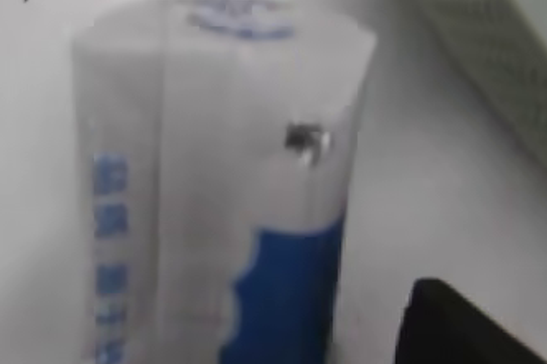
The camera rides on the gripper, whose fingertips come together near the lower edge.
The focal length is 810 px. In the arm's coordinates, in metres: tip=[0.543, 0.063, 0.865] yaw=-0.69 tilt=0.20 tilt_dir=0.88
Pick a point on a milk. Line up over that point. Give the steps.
Milk: at (210, 259)
Spot straight below the gripper: (195, 350)
Gap right in the picture ~ 0.001 m
Gap up in the picture ~ 0.018 m
Picture right, in the arm's axes = (cos(yaw), sin(yaw)) = (cos(-0.69), sin(-0.69)) = (0.771, -0.637)
Picture up, in the arm's axes = (-sin(yaw), cos(yaw)) = (0.637, 0.771)
Move = gap right * picture right + gap up * picture up = 0.001 * (0.771, -0.637) + 0.018 * (0.637, 0.771) = (0.012, 0.013) m
Goal = tip + move = (0.543, 0.063) + (0.012, 0.013) = (0.555, 0.076) m
Length of the move = sqrt(0.012**2 + 0.013**2) = 0.018 m
Lined up already (within 0.02 m)? 0.018 < 0.02, so yes
